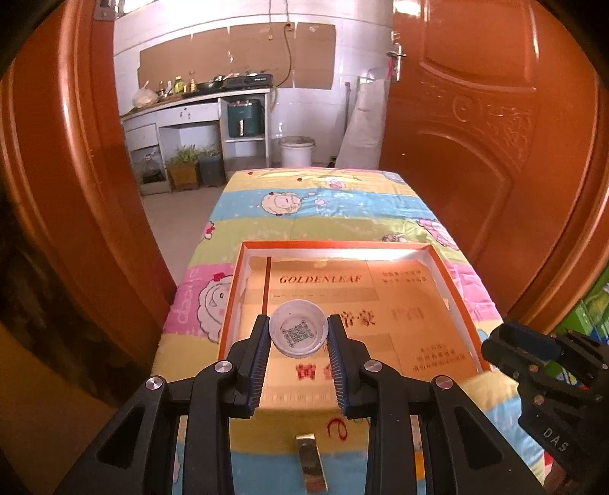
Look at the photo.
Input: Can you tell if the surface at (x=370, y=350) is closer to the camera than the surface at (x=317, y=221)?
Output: Yes
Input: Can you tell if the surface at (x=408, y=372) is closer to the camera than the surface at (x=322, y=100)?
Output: Yes
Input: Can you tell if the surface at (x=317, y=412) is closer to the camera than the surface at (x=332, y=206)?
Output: Yes
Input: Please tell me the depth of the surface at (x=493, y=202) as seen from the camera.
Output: About 0.490 m.
